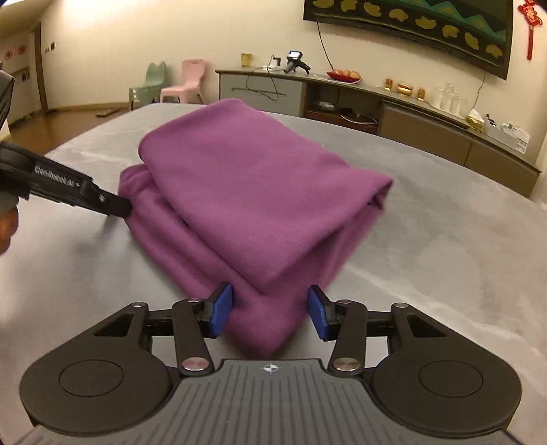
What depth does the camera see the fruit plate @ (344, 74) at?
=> Roughly 136.3 cm from the viewpoint.
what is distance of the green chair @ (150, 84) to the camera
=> The green chair @ (150, 84) sits about 193.3 cm away.
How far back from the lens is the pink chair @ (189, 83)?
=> Around 186.1 cm.
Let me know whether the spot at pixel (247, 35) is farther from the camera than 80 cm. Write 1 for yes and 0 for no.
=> 1
